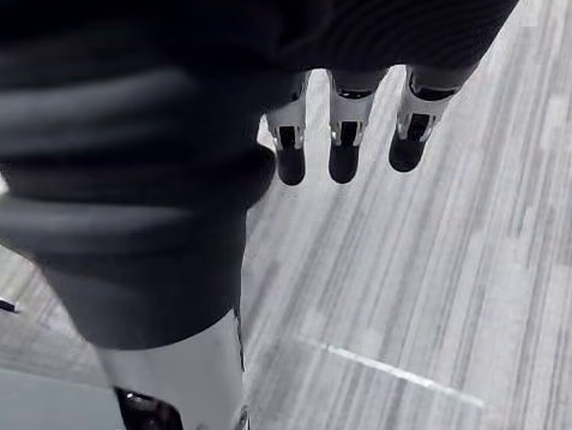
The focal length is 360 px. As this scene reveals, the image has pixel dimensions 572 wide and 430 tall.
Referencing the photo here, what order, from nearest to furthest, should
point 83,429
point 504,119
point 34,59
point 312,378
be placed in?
point 34,59
point 83,429
point 312,378
point 504,119

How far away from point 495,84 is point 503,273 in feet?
1.53

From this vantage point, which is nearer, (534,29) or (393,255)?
(393,255)

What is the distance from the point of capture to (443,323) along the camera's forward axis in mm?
573

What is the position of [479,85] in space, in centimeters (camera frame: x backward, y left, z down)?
(-83.4, -44.0, -29.2)

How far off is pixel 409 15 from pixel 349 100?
0.09 meters

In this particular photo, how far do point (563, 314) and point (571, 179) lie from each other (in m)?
0.26

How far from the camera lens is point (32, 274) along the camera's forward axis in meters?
0.94

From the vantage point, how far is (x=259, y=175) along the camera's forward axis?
2.42 inches

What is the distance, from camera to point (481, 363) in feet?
1.72

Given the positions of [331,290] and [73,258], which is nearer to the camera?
[73,258]

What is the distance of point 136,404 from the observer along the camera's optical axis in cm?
6.2

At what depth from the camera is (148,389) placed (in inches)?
2.37

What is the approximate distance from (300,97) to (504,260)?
23.40 inches

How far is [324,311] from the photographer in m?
0.65

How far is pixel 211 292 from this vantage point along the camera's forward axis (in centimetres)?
6.2

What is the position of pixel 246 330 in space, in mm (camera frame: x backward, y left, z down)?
(-687, 77, 223)

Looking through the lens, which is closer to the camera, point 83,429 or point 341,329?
point 83,429

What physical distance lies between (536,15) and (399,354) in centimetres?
89.6

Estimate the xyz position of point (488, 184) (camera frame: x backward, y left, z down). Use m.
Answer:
(-0.688, -0.391, -0.059)

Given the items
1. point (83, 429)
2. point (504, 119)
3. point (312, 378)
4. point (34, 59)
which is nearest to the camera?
point (34, 59)

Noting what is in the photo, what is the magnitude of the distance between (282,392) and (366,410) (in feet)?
0.48

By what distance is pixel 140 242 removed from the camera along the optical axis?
5.2 cm
